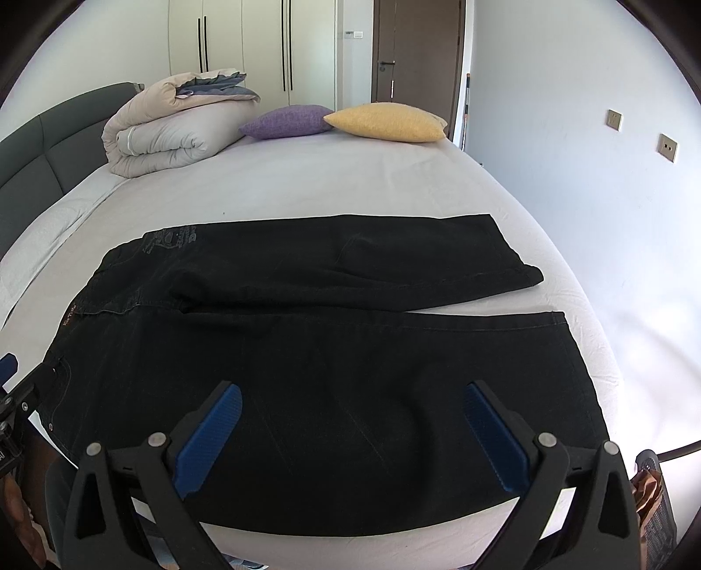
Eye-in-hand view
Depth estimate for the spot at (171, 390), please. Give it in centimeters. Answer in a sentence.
Looking through the camera, the spot at (171, 390) is about 20.5 cm away.

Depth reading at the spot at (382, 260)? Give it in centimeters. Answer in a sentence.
Measured from the camera, the spot at (382, 260) is 32.7 cm away.

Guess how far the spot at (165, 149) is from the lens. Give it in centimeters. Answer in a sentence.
The depth at the spot at (165, 149) is 72.8 cm.

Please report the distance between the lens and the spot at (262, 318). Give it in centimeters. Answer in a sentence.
Measured from the camera, the spot at (262, 318) is 26.7 cm away.

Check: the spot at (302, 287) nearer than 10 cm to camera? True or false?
False.

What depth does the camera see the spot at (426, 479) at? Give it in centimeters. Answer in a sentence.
Seen from the camera, the spot at (426, 479) lies at a depth of 16.0 cm.

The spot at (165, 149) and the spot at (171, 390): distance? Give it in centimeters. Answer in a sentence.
Measured point to point, the spot at (165, 149) and the spot at (171, 390) are 100.3 cm apart.

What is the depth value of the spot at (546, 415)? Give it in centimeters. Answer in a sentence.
The spot at (546, 415) sits 18.0 cm from the camera.

